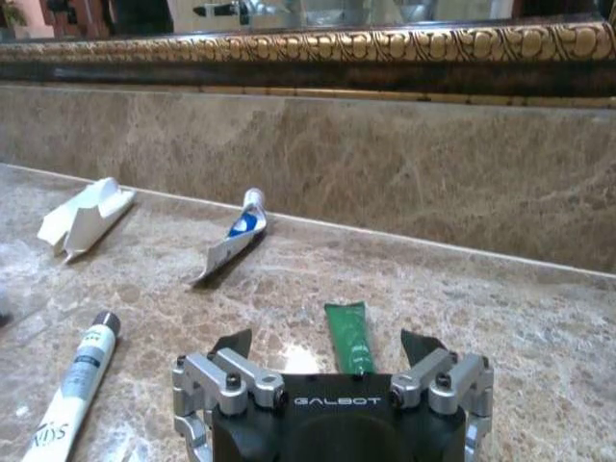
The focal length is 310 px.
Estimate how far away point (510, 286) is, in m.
0.32
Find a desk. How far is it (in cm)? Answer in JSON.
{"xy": [500, 319], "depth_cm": 28.2}
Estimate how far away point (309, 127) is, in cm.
39.4
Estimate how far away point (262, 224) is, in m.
0.40
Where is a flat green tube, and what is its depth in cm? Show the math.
Location: (347, 337)
Opposite edges: (331, 340), (367, 335)
Size in the image = sqrt((367 - 331)**2 + (340 - 335)**2) = 36 px
Actual size ~ 3.0 cm
Depth = focal length * actual size / size in the image = 310 * 3.0 / 36 = 25.8 cm
